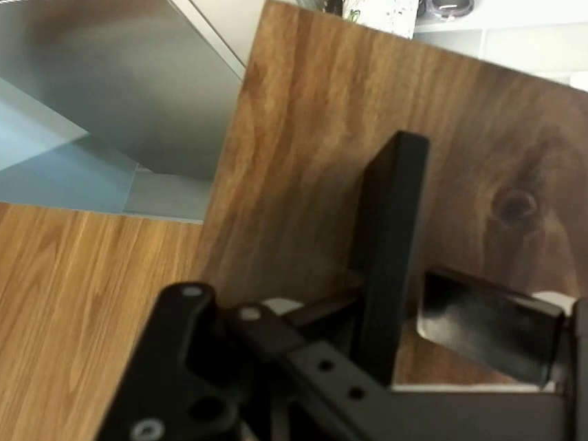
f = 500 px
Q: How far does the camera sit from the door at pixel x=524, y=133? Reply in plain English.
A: From the viewpoint of this photo, the door at pixel x=524, y=133 is 17 cm away.
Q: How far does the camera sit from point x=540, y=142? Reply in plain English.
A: From the viewpoint of this photo, point x=540, y=142 is 17 cm away.
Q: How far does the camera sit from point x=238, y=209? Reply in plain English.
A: From the viewpoint of this photo, point x=238, y=209 is 16 cm away.
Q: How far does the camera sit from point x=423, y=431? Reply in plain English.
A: From the viewpoint of this photo, point x=423, y=431 is 7 cm away.
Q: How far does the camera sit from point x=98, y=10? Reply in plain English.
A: From the viewpoint of this photo, point x=98, y=10 is 50 cm away.
